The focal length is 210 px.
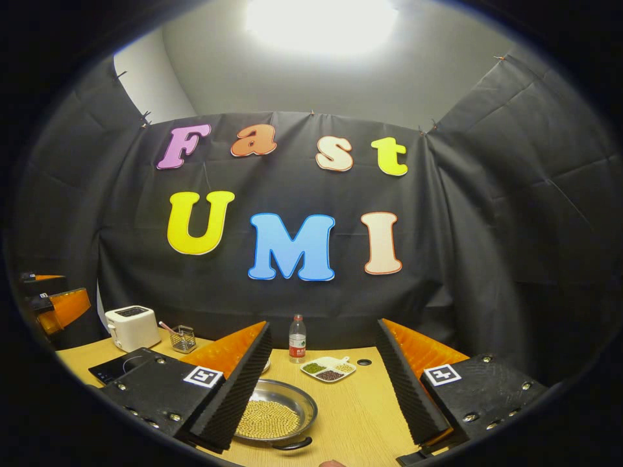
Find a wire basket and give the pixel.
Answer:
[183, 337]

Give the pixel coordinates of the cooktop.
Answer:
(115,368)

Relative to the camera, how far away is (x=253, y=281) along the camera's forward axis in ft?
2.58

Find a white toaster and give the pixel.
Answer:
[132,327]

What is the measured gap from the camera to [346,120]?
105.4cm

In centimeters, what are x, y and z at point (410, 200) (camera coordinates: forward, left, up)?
(90.6, -47.1, 18.1)

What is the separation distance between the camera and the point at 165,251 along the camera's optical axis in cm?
77.9

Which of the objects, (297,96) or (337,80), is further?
(297,96)

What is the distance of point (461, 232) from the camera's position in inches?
28.16

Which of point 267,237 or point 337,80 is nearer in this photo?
point 267,237

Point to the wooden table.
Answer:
(352, 415)

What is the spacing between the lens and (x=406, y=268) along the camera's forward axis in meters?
0.82

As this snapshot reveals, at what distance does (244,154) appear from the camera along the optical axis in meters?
0.94

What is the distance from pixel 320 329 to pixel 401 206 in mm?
708

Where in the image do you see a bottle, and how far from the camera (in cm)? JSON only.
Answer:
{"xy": [297, 337], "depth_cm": 63.1}

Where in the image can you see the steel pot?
(274,412)

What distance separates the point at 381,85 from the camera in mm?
1573

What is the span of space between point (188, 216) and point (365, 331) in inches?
37.37

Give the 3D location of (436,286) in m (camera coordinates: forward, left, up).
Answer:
(0.764, -0.543, -0.260)

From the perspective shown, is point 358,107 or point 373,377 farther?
point 358,107

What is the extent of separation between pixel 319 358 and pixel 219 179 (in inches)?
37.84

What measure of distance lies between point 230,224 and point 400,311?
32.72 inches

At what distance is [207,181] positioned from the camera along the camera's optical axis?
2.887 ft
